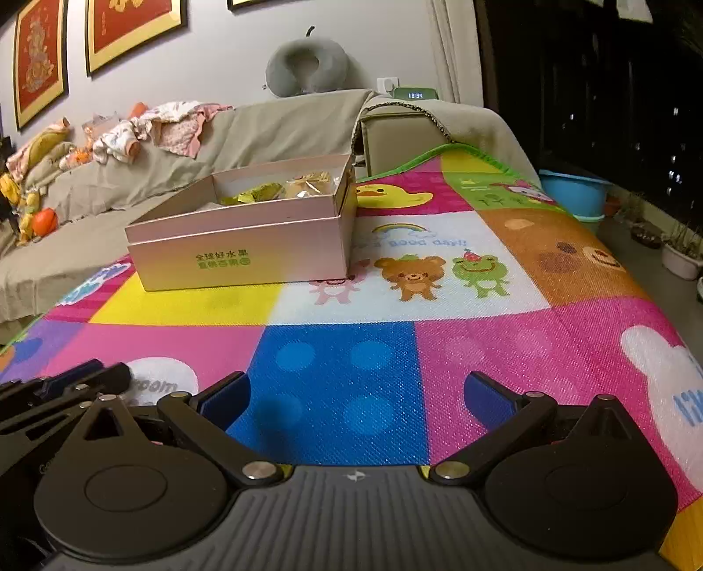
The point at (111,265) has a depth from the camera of 338 mm.
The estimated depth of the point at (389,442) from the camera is 134 mm.
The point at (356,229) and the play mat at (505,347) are 213 mm apart.
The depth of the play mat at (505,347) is 174 mm.
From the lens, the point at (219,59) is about 1070 mm away.
